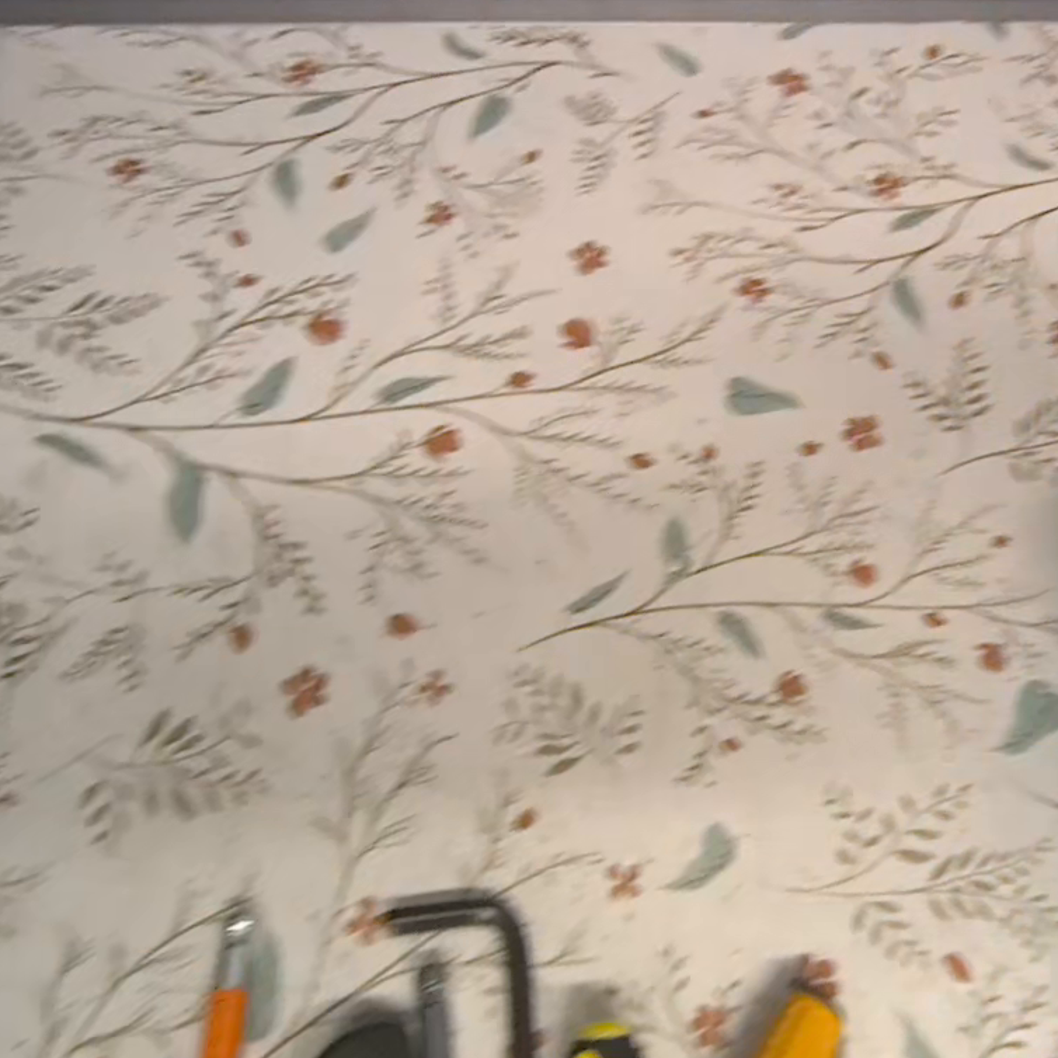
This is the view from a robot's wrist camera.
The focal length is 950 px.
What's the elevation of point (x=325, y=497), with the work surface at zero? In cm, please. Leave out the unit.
0.0

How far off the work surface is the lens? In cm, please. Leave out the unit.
32.6

